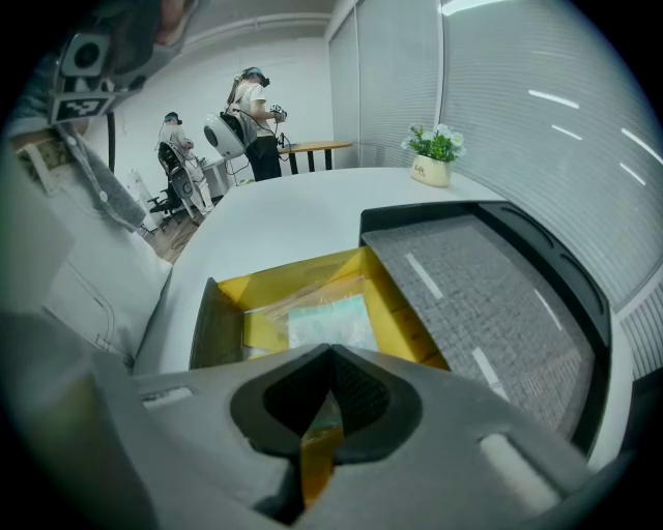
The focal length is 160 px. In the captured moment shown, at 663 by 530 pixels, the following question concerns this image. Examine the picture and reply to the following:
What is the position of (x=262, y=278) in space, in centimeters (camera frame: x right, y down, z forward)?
(-5.6, 1.0, 11.7)

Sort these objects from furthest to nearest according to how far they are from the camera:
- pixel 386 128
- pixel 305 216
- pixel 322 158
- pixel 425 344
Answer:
pixel 322 158, pixel 386 128, pixel 305 216, pixel 425 344

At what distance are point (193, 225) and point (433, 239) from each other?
274.2 cm

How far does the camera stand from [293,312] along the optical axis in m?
0.137

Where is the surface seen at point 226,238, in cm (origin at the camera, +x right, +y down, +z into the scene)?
(-18.3, -4.9, 23.6)

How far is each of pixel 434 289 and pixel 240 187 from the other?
581 millimetres

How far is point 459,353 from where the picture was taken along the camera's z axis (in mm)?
55

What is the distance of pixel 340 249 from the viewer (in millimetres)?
200

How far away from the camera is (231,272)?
7.11 inches

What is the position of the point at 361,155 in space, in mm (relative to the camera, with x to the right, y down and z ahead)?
(327, -1289, 1570)

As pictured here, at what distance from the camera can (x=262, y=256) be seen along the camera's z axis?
0.198 m

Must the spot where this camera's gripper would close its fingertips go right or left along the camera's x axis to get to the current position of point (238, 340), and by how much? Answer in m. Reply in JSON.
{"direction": "left", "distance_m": 0.073}

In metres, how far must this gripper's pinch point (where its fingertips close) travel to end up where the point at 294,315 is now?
0.041

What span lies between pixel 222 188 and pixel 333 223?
275.3 centimetres

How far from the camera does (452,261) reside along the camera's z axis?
94 mm

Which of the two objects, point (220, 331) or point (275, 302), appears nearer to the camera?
point (220, 331)

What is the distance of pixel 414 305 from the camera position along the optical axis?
74mm

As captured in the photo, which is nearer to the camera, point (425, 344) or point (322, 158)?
point (425, 344)

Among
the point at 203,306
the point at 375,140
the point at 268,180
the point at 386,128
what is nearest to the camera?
the point at 203,306

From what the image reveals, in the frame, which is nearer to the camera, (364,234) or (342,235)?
(364,234)

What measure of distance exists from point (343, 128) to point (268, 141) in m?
1.332

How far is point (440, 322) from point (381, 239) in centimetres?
6.9

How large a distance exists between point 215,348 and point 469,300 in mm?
162

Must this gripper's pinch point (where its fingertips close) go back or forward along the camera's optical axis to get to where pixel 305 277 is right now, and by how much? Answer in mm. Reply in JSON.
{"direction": "forward", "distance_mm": 23}

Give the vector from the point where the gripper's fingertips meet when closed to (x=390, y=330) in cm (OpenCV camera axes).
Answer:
(5.5, 0.0, 1.4)

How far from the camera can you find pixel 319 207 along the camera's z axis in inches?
11.46

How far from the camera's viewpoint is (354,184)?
38.2 cm
